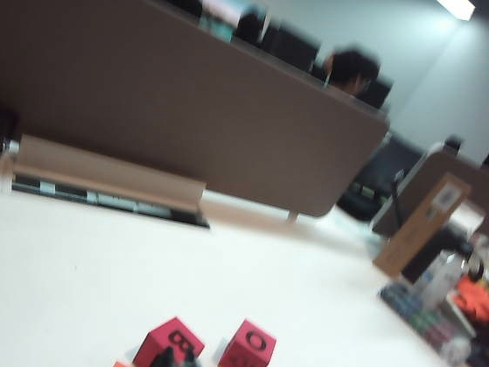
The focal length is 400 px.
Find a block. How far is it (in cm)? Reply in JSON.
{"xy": [247, 356], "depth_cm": 49.7}
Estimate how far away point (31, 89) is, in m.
0.675
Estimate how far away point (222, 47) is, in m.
0.728
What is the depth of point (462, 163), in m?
1.179
